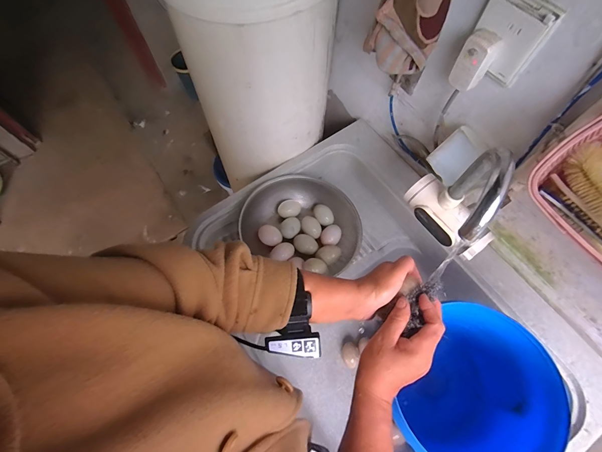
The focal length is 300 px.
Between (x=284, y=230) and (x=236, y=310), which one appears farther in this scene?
(x=284, y=230)

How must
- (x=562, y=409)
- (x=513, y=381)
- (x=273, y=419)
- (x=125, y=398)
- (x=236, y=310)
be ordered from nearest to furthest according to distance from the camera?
(x=125, y=398) < (x=273, y=419) < (x=236, y=310) < (x=562, y=409) < (x=513, y=381)

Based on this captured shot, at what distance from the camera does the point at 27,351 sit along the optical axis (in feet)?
0.477

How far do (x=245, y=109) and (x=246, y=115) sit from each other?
0.062ft

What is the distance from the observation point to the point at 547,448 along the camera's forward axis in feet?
1.421

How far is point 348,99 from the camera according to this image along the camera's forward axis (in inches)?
31.95

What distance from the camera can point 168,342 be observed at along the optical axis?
21.8 centimetres

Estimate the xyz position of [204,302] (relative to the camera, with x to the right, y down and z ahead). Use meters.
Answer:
(-0.101, 0.080, 0.311)

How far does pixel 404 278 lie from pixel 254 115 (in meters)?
0.424

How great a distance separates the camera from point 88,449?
14.8 cm

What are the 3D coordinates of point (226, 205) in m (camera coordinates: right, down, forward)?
(-0.178, -0.048, 0.706)

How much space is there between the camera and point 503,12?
40.8 cm

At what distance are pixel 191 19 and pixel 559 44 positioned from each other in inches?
20.25

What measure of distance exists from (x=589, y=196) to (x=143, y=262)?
50.0cm

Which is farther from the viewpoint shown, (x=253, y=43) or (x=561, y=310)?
(x=561, y=310)

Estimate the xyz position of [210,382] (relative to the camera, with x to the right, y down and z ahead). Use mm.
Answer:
(-69, 119, 226)

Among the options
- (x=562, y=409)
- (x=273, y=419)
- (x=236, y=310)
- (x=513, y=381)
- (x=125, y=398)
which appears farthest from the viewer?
(x=513, y=381)

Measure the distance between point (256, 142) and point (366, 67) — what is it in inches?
12.37

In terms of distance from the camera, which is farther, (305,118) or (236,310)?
(305,118)

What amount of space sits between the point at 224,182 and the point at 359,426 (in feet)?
3.482

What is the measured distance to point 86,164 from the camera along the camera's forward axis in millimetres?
1640

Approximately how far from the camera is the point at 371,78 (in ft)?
2.296

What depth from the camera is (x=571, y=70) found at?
38.6cm
